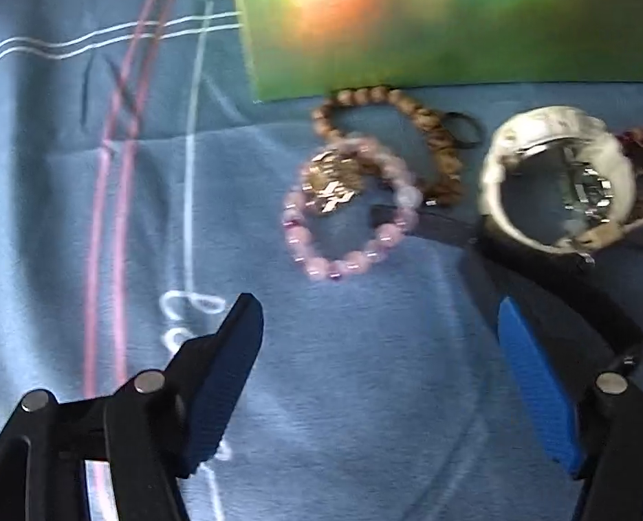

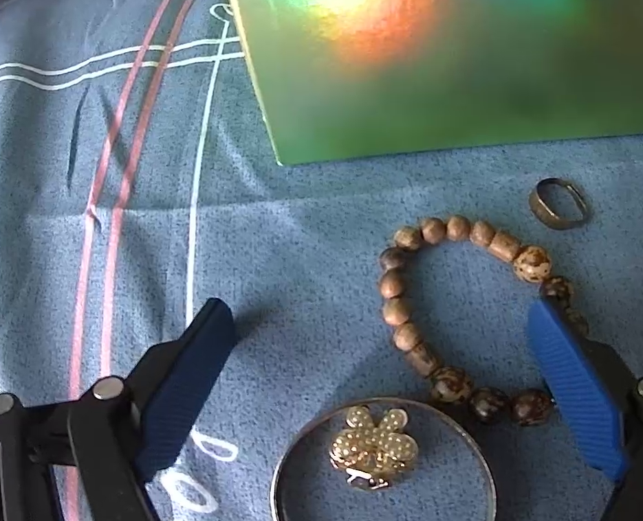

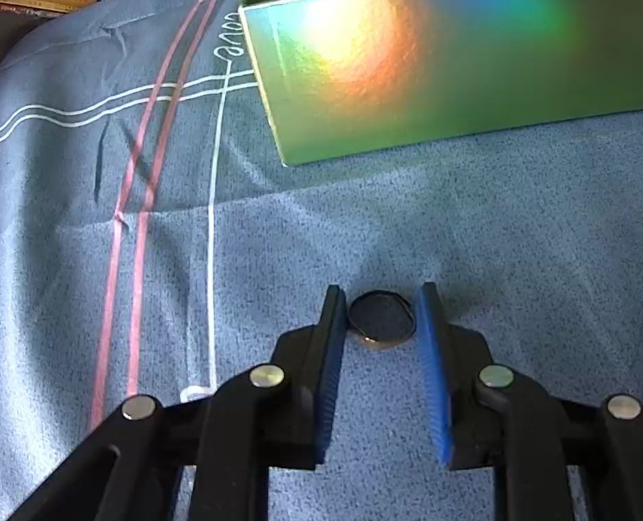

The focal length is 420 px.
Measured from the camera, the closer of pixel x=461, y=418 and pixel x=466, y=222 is pixel x=461, y=418.
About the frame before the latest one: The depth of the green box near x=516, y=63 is 101 mm.
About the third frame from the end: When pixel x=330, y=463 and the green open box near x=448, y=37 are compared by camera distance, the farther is the green open box near x=448, y=37.
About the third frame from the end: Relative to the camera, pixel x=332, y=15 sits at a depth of 143 mm.
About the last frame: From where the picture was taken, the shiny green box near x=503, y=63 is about 132 mm away.
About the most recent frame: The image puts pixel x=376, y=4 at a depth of 110 mm.
